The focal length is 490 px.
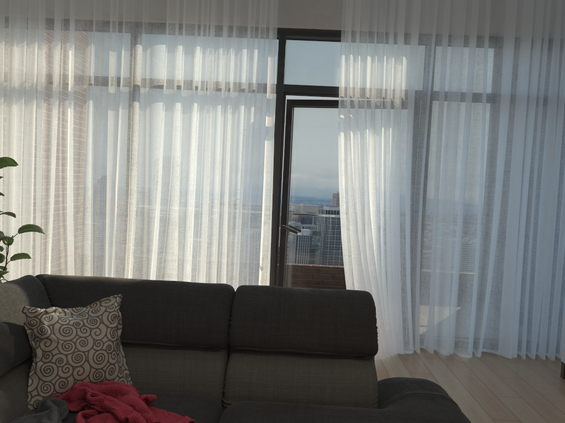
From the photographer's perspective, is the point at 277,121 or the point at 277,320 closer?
the point at 277,320

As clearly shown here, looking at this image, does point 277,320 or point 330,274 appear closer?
point 277,320

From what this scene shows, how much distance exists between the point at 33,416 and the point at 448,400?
1.56 meters

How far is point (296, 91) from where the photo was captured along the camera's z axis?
3916 millimetres

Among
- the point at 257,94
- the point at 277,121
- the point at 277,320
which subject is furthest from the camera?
the point at 277,121

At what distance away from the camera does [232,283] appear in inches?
154

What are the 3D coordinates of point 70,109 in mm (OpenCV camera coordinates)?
(-1602, -771, 3705)

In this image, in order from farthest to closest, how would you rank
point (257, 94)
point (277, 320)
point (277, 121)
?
point (277, 121), point (257, 94), point (277, 320)

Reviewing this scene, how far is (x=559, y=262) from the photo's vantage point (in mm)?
3696

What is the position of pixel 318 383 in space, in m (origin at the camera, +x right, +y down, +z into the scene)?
(0.15, 0.71, 2.03)

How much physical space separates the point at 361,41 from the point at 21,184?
2.81m

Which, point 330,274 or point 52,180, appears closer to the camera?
point 52,180

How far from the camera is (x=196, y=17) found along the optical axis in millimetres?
3684

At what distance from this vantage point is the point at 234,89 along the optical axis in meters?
3.69

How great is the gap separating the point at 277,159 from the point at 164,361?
219cm

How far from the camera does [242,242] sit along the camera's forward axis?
12.3ft

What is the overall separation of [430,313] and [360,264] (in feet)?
2.41

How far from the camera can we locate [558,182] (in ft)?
12.0

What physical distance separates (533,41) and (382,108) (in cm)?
121

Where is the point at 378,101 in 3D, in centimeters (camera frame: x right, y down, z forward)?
(72, -82, 364)

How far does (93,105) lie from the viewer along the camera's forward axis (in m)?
3.71

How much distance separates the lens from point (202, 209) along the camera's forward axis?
3.75 m

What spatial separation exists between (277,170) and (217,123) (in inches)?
23.7
